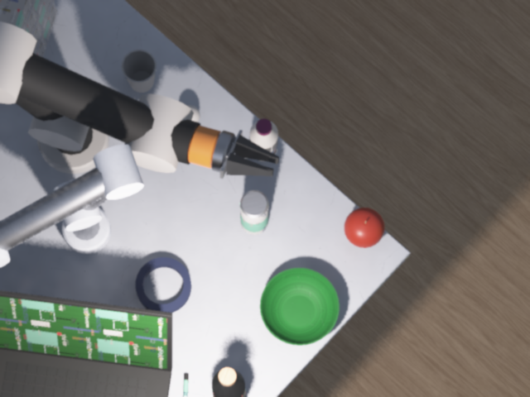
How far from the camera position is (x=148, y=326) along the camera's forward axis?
3187 millimetres

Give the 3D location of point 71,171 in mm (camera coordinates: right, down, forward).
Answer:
(-369, -51, 3419)

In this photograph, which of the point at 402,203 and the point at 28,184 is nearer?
the point at 28,184

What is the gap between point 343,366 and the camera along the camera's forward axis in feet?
14.075

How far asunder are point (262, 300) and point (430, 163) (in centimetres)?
120.3

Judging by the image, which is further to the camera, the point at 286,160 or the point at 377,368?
the point at 377,368

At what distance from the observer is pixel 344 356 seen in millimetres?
4297

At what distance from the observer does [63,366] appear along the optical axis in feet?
10.916

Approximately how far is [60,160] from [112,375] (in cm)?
42.3

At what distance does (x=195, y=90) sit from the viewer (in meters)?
3.483

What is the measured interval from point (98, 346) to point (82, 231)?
0.214 meters

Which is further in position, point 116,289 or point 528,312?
point 528,312

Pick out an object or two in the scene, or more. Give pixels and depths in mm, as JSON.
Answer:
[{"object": "can", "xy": [254, 212], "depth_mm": 3281}, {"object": "bottle", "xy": [265, 135], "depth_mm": 3320}]

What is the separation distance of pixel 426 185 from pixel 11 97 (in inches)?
61.96

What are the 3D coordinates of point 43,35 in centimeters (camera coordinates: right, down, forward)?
(-42.6, -31.5, 345.2)

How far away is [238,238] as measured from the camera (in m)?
3.406

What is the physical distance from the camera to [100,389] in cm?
331.6

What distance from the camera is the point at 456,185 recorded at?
4.410 meters
